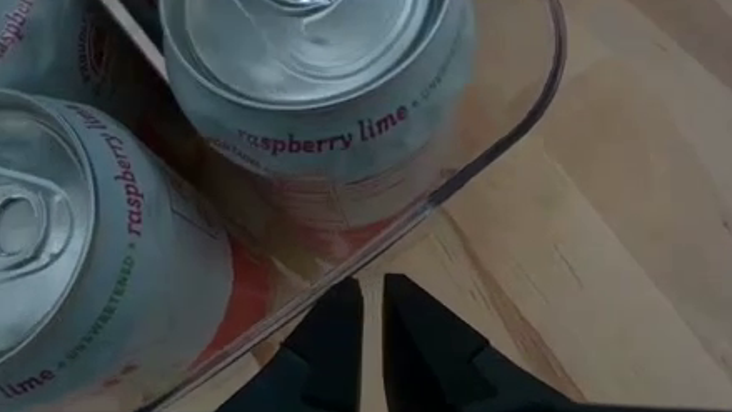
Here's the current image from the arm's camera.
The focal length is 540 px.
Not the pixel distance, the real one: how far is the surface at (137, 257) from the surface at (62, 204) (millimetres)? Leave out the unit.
16
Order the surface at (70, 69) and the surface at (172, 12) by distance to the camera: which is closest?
surface at (172, 12)
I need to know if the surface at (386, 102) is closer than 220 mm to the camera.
Yes.
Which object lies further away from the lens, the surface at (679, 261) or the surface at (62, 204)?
surface at (679, 261)
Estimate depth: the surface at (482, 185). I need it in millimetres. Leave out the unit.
215
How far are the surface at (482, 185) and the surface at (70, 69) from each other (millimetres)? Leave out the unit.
149
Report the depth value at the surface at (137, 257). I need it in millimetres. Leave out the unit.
97
